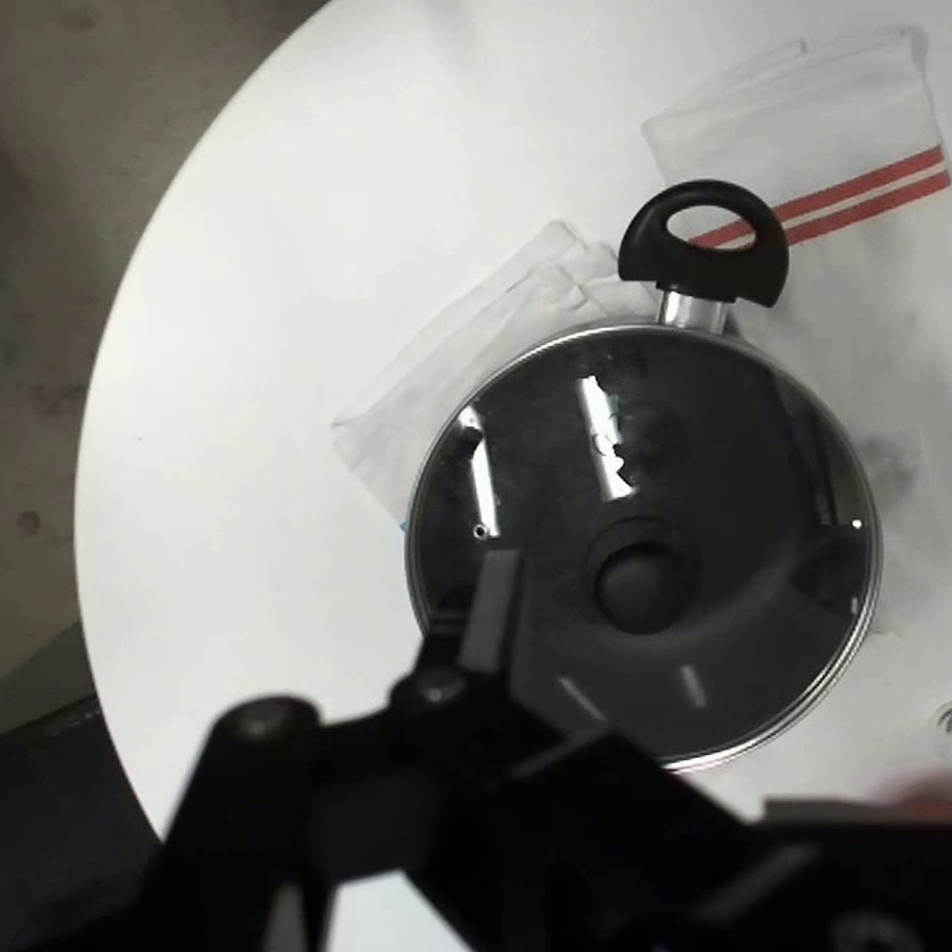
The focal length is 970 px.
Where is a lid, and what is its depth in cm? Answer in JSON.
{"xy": [640, 460], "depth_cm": 50.9}
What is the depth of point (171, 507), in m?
0.637
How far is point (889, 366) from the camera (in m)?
0.593
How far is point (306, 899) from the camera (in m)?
0.089
